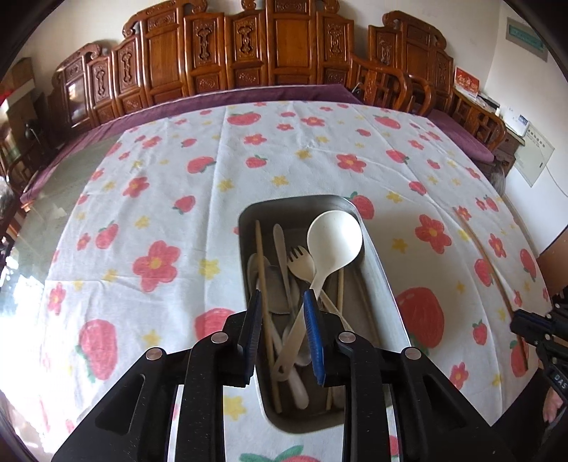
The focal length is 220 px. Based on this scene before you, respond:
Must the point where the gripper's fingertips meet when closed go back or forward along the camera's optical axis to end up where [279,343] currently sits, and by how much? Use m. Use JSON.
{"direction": "forward", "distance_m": 0.051}

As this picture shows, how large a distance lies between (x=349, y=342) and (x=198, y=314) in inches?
6.97

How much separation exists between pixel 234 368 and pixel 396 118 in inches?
27.87

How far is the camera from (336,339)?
77 mm

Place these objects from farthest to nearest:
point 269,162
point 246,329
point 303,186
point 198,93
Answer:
point 198,93 → point 269,162 → point 303,186 → point 246,329

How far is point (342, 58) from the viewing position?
857 millimetres

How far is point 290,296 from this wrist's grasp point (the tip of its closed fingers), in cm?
8.4

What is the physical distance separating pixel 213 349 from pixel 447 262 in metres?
0.31

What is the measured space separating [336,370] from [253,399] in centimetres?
14.3

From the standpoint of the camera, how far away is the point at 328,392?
160 mm

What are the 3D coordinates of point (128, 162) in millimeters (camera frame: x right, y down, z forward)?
(-340, -172, 366)

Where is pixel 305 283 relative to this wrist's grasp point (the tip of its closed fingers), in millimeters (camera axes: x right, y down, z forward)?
(22, 7, 86)

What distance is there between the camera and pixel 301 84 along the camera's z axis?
96.9 cm

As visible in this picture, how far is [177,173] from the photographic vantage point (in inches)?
13.12

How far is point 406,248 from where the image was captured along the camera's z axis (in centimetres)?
25.5

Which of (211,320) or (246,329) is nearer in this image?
(246,329)

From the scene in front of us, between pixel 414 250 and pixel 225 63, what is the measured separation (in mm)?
1207

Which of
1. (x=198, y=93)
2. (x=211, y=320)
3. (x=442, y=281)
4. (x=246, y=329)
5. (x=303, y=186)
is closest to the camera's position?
(x=246, y=329)

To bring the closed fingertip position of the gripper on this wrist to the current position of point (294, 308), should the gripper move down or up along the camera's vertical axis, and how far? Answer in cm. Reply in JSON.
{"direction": "down", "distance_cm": 3.0}

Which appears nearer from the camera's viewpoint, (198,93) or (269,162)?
(269,162)

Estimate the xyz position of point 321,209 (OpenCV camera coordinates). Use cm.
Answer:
(4.2, -3.6, 23.8)

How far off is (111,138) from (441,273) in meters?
0.86

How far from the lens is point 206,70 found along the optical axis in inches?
33.08

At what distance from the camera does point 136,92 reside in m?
0.82

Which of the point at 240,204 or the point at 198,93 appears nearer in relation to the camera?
the point at 240,204

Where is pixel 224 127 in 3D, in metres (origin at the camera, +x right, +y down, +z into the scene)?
(-0.132, -0.255, 0.426)

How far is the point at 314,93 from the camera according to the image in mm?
860
